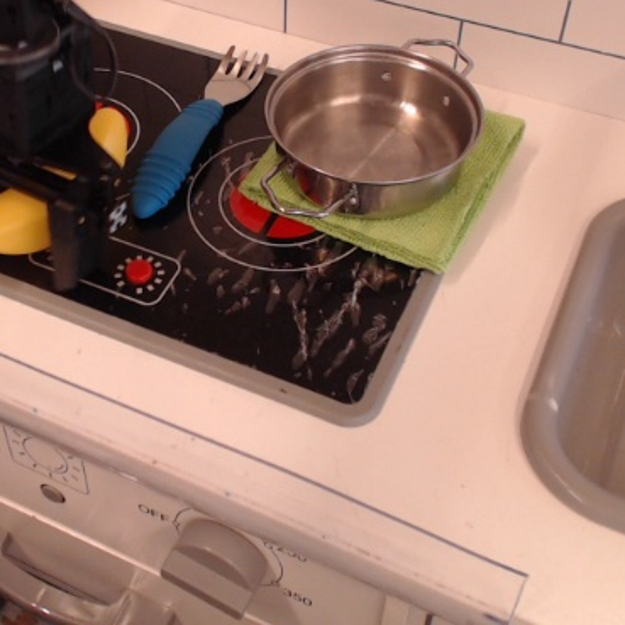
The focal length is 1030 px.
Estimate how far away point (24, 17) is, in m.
0.382
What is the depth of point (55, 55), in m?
0.408
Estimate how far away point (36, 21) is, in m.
0.390
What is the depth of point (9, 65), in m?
0.386
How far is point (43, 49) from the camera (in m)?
0.391
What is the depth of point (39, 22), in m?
0.394
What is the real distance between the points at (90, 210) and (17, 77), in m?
0.063
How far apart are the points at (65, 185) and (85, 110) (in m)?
0.035
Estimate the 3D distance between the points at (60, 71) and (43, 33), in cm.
2.1
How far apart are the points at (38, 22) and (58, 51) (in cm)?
1.9
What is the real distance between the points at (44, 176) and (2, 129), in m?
0.029
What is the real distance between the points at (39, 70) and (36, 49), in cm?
1.5
